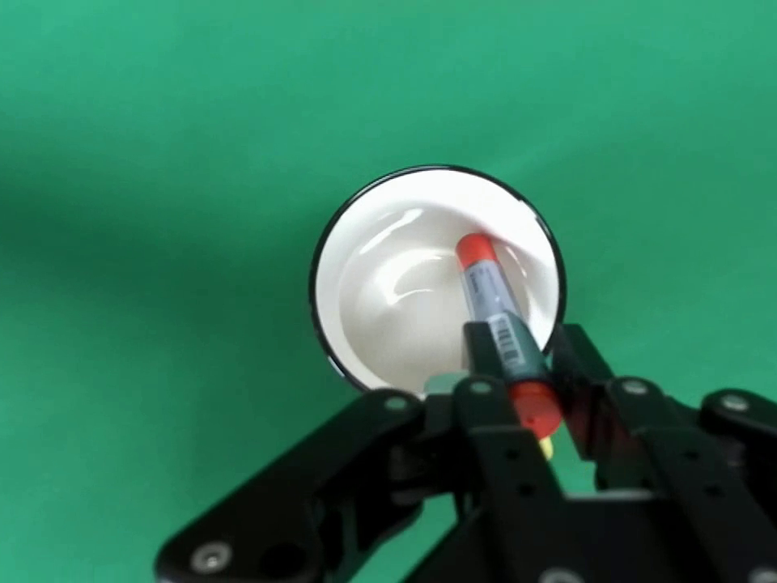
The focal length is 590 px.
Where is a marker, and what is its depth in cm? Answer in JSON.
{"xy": [489, 287], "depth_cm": 19.9}
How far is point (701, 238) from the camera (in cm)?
31.6
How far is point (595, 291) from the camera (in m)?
0.308
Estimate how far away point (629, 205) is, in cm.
32.0
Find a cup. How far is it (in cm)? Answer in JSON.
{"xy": [351, 268], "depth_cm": 23.7}
